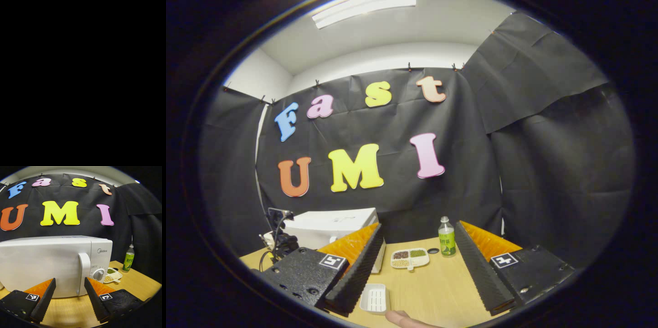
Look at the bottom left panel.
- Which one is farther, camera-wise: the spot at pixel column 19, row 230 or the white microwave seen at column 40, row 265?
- I think the spot at pixel column 19, row 230.
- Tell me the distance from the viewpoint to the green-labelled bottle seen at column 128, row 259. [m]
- It's roughly 0.372 m from the lens.
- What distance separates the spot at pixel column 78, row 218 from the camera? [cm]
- The depth is 57.0 cm.
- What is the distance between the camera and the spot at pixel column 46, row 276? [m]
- The spot at pixel column 46, row 276 sits about 0.147 m away.
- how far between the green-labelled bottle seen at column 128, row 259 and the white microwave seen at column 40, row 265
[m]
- Roughly 0.458 m in a straight line.
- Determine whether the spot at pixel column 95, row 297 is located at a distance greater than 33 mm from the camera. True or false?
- True
